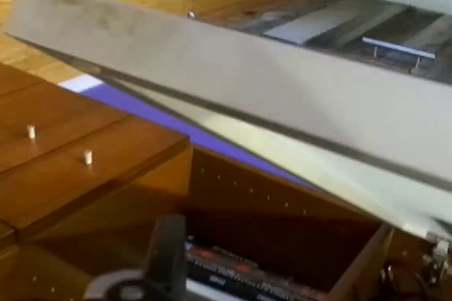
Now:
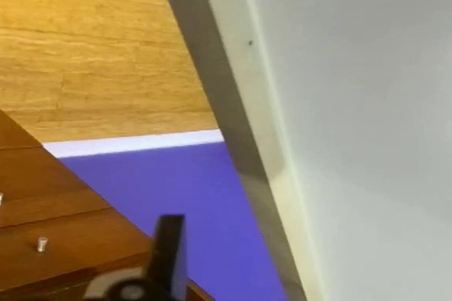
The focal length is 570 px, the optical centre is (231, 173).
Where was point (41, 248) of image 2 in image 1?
[89, 160]
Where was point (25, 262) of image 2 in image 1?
[81, 174]
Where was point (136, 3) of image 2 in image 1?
out of view
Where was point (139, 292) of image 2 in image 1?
on the gripper
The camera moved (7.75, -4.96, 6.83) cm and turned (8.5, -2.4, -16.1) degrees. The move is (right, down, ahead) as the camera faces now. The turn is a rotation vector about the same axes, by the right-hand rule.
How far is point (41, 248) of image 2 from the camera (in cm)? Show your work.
In image 1: (89, 160)
Lens distortion: small
Corrected for the turn = (89, 160) rotated by (-8.5, 2.4, 16.1) degrees = (111, 208)
Parallax in x = 111 − 41 = 70 px
Pixels from centre = 111 − 231 = -120 px
Depth = (focal length × move right − pixels from centre × move ahead) / parallax = (570 × 7.75 − (-120) × 6.83) / 70 = (4417.5 − (-819.6)) / 70 = 5237.1 / 70 = 74.8 cm
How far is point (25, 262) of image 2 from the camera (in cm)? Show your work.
In image 1: (81, 174)
Lens distortion: small
Corrected for the turn = (81, 174) rotated by (-8.5, 2.4, 16.1) degrees = (99, 219)
Parallax in x = 99 − 25 = 74 px
Pixels from centre = 99 − 231 = -132 px
Depth = (focal length × move right − pixels from centre × move ahead) / parallax = (570 × 7.75 − (-132) × 6.83) / 74 = (4417.5 − (-901.56)) / 74 = 5319.06 / 74 = 71.9 cm
